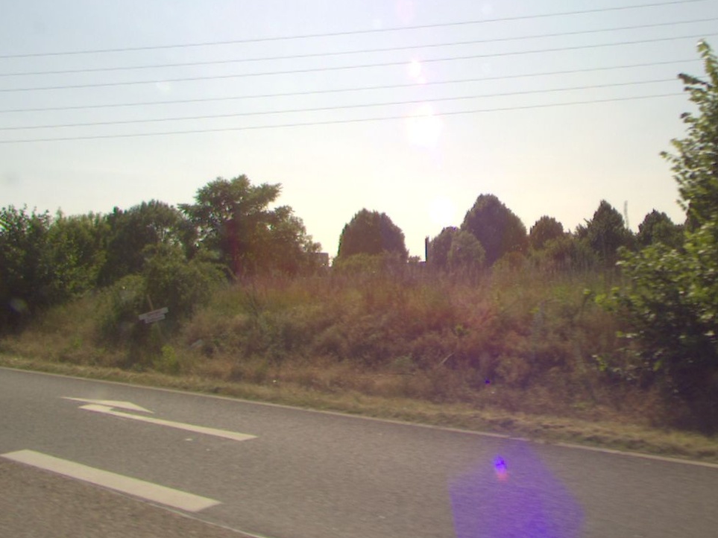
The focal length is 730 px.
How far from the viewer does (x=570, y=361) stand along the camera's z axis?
1083cm

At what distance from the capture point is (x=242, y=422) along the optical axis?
8.68 m

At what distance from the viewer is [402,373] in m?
11.4

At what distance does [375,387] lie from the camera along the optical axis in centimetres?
1206

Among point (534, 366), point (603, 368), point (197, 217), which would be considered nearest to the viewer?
point (603, 368)

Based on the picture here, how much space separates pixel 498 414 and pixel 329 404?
229cm

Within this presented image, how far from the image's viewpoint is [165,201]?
229 ft

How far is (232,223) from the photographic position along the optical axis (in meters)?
60.2

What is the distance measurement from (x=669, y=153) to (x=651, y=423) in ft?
11.5

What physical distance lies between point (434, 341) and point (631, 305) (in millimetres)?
4005

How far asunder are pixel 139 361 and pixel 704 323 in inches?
492

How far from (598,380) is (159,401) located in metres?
6.13

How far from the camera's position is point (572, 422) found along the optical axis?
846 cm

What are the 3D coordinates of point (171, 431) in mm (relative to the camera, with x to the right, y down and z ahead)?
(-1999, 1705, 8259)

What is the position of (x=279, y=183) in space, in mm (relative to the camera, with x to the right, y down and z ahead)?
(-6532, -6997, 64544)

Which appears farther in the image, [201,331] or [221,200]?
[221,200]

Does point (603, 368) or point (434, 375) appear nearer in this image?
point (603, 368)

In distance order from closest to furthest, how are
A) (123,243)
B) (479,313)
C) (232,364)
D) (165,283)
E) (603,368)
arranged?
1. (603,368)
2. (479,313)
3. (232,364)
4. (165,283)
5. (123,243)

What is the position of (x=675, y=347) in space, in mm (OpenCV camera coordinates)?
(4175, 996, 9197)

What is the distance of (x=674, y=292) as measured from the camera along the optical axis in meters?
8.72

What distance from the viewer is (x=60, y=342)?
20740 mm

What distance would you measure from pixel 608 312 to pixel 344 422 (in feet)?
12.5

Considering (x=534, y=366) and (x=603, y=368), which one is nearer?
(x=603, y=368)
